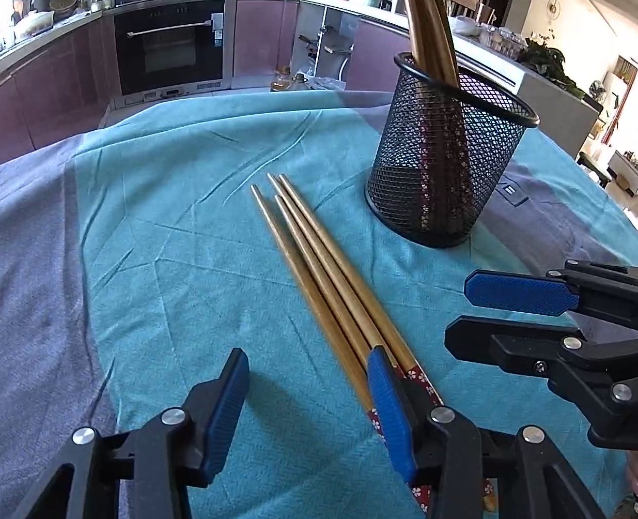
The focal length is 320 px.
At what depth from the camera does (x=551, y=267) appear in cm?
19.5

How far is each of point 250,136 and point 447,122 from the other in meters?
0.149

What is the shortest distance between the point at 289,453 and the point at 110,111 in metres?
2.415

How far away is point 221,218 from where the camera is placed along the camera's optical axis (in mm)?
172

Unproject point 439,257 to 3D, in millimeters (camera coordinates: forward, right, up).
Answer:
(180, 72, 2)

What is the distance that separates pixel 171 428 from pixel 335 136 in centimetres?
23.9

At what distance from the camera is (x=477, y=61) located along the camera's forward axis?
63.2cm

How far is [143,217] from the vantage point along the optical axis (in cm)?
16.4

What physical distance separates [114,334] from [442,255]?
0.180m

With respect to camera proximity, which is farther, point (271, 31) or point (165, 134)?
point (271, 31)

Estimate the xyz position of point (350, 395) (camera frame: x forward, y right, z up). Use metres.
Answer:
(0.119, 0.013, -0.054)

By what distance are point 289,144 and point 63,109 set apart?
4.361 ft

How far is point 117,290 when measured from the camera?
13.1 centimetres

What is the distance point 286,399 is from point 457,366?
0.081m

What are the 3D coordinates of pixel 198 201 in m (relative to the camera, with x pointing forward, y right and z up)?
(0.178, -0.071, 0.035)

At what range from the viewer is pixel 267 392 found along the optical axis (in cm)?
11.5

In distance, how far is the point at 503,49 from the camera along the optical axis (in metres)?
0.710

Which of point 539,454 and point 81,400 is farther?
point 81,400

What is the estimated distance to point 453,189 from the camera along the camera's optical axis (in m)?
0.158

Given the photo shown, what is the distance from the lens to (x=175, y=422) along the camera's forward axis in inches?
2.66

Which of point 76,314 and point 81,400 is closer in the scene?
point 81,400

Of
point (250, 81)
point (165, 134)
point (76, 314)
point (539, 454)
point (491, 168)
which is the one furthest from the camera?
point (250, 81)

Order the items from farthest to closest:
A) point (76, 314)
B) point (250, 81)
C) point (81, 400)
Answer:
point (250, 81), point (76, 314), point (81, 400)
